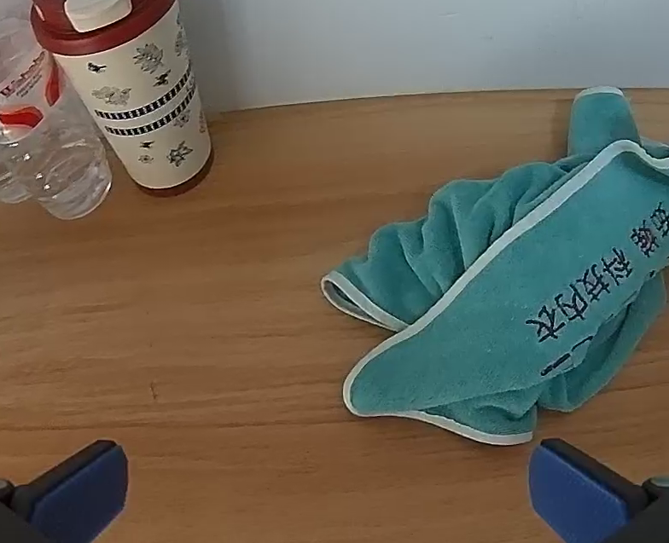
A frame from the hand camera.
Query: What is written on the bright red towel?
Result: The towel is teal with a pale border, not red, and it has dark Chinese characters on it.
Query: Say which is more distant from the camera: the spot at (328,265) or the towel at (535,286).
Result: spot at (328,265)
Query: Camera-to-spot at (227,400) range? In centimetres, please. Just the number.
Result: 37
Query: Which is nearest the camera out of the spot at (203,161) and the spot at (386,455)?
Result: spot at (386,455)
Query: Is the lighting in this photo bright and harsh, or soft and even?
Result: Soft and fairly even
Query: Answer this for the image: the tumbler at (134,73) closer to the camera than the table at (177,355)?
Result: Yes.
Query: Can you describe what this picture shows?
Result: A crumpled teal towel lies on a wooden surface, with a patterned cream cup and clear plastic bottles at the upper left and two blue-padded gripper fingers at the bottom.
